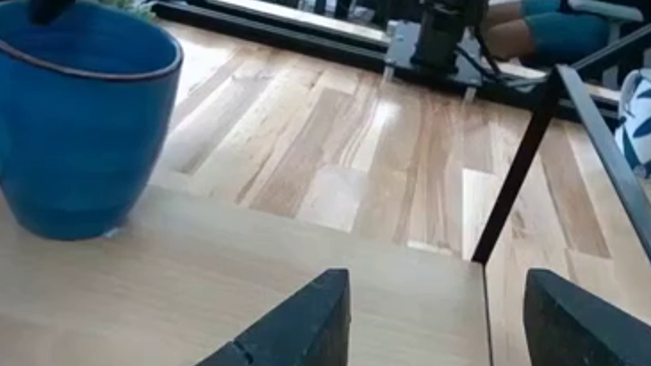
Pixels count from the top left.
<question>If I'm looking through this camera, how far away is the spot at [407, 41]?
(A) 117.9 centimeters
(B) 55.1 centimeters
(C) 80.6 centimeters
(D) 172.5 centimeters</question>
<answer>C</answer>
<question>Work out how far the spot at [157, 120] is from the camera's viewpoint.
(A) 29.0 centimeters
(B) 116.3 centimeters
(C) 58.0 centimeters</question>
<answer>A</answer>
<question>how far the spot at [254, 149] from the spot at [400, 329]
(A) 234.3 centimeters
(B) 27.8 centimeters
(C) 56.6 centimeters
(D) 115.1 centimeters</question>
<answer>B</answer>
<question>quick q: the spot at [175, 266] under 20 centimeters from the cam?
(A) Yes
(B) No</question>
<answer>B</answer>
<question>How far away from the viewer does the spot at [147, 140] sit?
(A) 29.4 centimeters
(B) 53.9 centimeters
(C) 98.7 centimeters
(D) 180.8 centimeters</question>
<answer>A</answer>
<question>What's the depth of the spot at [400, 329] in this frame?
(A) 10.2 centimeters
(B) 17.4 centimeters
(C) 29.7 centimeters
(D) 50.9 centimeters</question>
<answer>C</answer>
